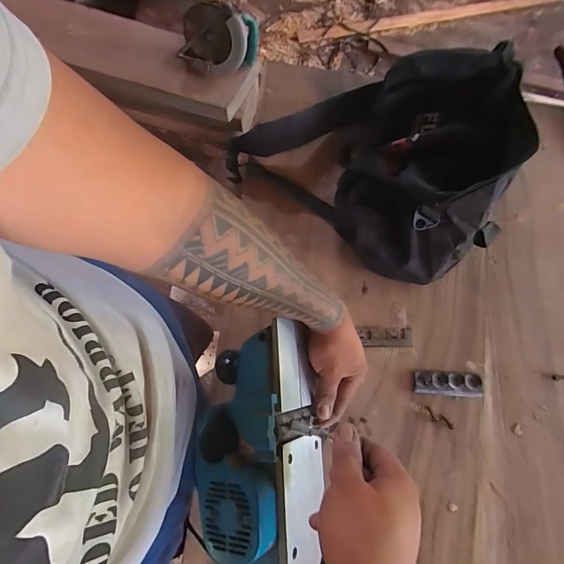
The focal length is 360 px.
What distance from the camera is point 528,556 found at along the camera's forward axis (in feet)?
1.671

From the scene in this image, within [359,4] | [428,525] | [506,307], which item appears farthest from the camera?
[359,4]

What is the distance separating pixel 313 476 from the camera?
429 mm

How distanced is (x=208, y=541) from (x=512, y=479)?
17.44 inches

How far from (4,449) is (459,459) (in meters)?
0.557

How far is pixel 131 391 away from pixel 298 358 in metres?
0.220

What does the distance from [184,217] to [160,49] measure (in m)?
1.112

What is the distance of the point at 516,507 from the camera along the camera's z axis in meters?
0.520

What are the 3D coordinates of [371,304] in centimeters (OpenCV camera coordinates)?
(14.2, 3.6, 57.0)

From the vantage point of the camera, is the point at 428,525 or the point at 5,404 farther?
the point at 428,525

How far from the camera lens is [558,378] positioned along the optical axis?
558mm

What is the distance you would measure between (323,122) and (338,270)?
0.803 feet

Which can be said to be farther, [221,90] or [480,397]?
[221,90]

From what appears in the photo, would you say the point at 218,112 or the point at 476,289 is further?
the point at 218,112

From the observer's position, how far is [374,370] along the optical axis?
1.793ft

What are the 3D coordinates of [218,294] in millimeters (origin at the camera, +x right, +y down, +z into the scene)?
(-59, 11, 335)

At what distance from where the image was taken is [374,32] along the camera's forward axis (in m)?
1.532

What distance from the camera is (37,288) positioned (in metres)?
0.265

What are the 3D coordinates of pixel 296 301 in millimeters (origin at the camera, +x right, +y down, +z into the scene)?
(16, 21, 389)

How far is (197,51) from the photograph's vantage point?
3.528ft

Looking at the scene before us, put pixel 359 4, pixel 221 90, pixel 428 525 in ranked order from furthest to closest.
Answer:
pixel 359 4 → pixel 221 90 → pixel 428 525

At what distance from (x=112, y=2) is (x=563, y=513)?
1.882 metres

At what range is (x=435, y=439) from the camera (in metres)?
0.527
